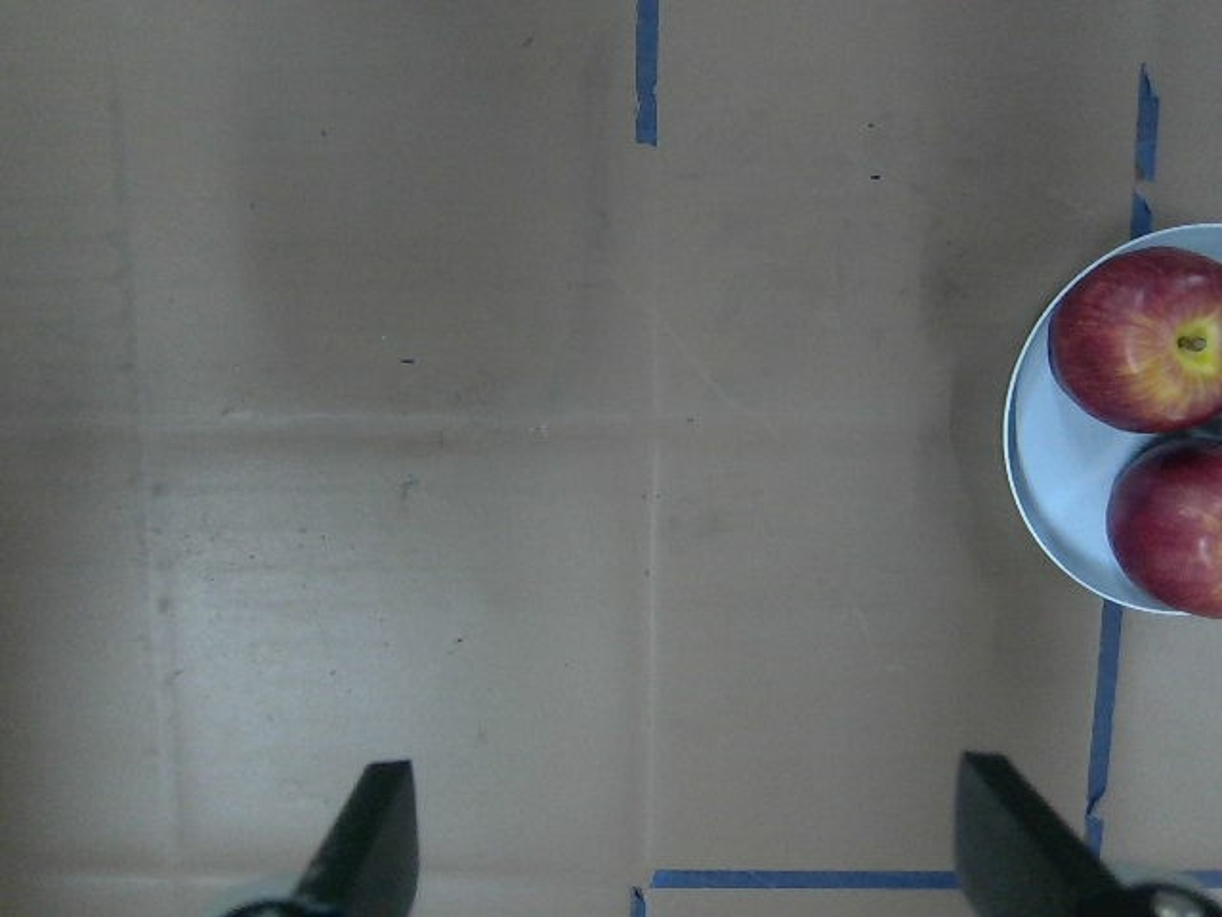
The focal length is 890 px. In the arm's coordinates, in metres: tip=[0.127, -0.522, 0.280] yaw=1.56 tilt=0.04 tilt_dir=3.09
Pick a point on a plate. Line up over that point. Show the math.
Plate: pixel (1066, 457)
Going straight down, the gripper lands at: (643, 544)
Gap right in the image ≈ 0.203 m
Gap up in the image ≈ 0.040 m
Image right, in the arm's axes = (cos(yaw), sin(yaw)) = (cos(1.56), sin(1.56)) = (0.011, 1.000)
Image up, in the arm's axes = (-sin(yaw), cos(yaw)) = (-1.000, 0.011)
Move = gap right × image right + gap up × image up = 0.203 × (0.011, 1.000) + 0.040 × (-1.000, 0.011) = (-0.038, 0.203) m
Goal = tip + move = (0.127, -0.522) + (-0.038, 0.203) = (0.089, -0.319) m
Length of the move = √((-0.038)² + 0.203²) = 0.207 m
Lined up already (within 0.02 m)? 0.207 ≥ 0.02, so no
